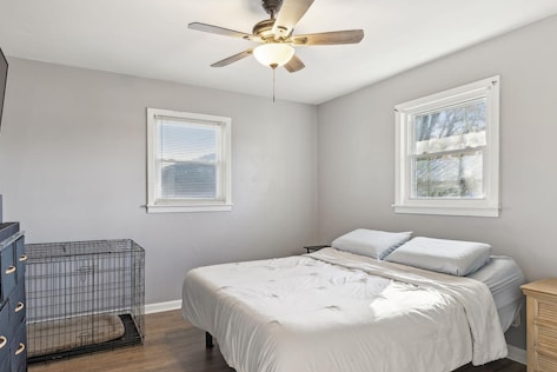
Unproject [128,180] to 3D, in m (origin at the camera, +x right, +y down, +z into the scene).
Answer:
(-1.62, -0.05, 3.72)

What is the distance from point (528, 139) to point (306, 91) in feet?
7.80

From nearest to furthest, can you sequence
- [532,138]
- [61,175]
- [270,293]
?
[270,293]
[532,138]
[61,175]

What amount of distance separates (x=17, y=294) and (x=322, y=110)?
13.5 ft

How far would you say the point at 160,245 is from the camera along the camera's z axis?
3.86 meters

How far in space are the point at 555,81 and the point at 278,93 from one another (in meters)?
2.76

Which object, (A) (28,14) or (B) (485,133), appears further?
(B) (485,133)

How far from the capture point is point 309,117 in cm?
505

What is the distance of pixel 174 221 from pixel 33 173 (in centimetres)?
146

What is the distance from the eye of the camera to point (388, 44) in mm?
3138

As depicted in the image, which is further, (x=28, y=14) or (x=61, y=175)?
(x=61, y=175)

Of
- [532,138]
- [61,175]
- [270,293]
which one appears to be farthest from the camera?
[61,175]

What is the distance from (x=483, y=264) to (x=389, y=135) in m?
1.71

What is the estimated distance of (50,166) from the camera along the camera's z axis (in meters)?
3.33

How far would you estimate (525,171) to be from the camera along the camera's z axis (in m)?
2.86

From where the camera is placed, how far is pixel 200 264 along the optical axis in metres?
4.10

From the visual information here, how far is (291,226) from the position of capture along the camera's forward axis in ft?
15.9

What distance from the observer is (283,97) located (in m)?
4.70

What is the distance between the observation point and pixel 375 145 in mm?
4169

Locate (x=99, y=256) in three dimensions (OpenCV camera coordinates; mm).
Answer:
(-1795, 703, 3399)

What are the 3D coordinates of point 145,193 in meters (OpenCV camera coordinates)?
(-1.47, 0.09, 3.80)

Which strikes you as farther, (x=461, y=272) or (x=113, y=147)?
(x=113, y=147)

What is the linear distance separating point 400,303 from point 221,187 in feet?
8.78
